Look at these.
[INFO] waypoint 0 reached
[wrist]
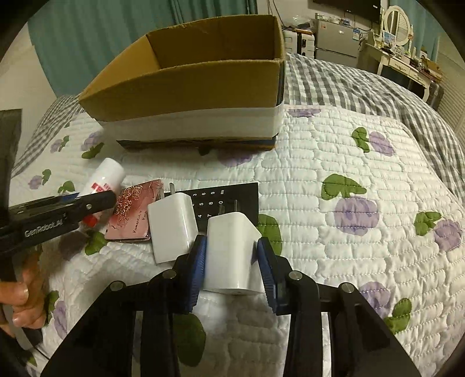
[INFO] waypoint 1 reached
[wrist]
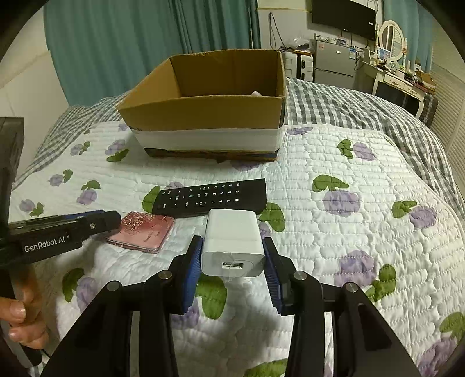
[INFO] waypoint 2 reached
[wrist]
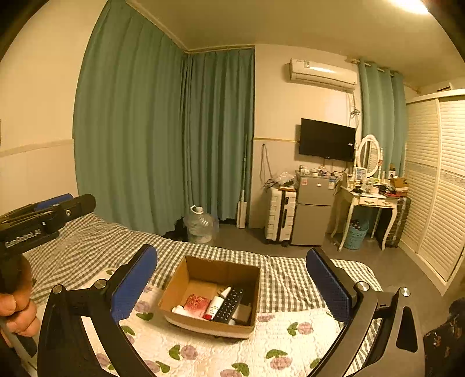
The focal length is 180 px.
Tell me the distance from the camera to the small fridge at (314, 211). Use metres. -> 1.756 meters
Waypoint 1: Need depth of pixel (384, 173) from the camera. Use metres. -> 0.193 meters
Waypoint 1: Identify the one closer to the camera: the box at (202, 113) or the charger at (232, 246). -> the charger
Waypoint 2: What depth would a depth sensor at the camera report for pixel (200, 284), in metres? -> 0.497 meters
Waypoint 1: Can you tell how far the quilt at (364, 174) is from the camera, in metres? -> 0.199 meters
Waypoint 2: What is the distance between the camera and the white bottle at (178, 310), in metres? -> 0.371 meters
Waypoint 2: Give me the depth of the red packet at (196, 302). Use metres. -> 0.430 meters
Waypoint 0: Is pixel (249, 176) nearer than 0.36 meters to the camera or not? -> yes
